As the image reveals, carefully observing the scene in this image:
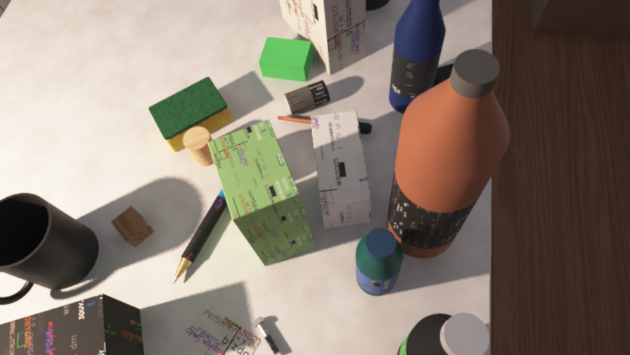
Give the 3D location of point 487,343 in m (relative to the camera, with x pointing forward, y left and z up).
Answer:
(0.304, -0.116, -0.111)

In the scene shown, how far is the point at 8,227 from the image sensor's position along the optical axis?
0.561m

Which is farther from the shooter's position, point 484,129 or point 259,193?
point 259,193

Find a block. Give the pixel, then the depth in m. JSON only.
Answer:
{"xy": [132, 227], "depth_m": 0.589}

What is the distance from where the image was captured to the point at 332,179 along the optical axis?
0.542m

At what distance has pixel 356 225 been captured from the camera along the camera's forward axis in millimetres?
592

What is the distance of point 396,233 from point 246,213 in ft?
0.643

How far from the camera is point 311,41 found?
69.8 centimetres

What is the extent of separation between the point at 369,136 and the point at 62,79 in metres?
0.516

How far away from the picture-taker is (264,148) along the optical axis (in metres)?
0.461

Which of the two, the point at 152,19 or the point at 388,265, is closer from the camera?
the point at 388,265

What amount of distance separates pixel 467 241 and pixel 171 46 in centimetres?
56.0

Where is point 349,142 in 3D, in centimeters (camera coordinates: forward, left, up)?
(56.3, -4.2, 4.3)

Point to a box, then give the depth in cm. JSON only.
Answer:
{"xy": [341, 170], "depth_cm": 54.7}

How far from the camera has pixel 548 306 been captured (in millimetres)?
1164

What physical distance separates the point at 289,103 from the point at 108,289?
1.132 ft

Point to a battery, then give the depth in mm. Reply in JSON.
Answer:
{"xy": [306, 97], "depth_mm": 652}

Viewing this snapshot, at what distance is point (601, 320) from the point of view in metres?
1.138

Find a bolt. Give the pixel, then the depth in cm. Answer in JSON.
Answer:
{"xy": [266, 334], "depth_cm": 53.2}

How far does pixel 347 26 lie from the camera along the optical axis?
2.081ft

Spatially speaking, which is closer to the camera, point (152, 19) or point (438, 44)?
point (438, 44)
